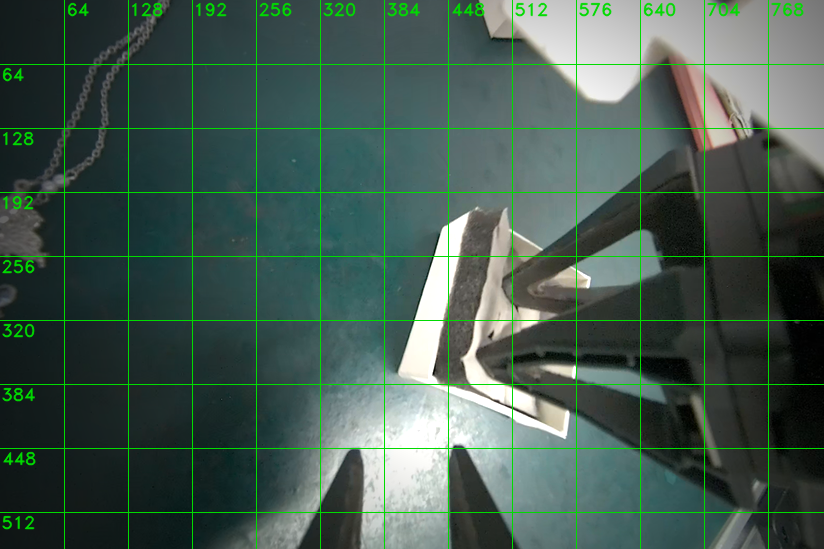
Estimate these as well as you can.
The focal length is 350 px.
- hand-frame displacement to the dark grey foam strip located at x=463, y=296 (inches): 1 right, 0 up, 3 forward
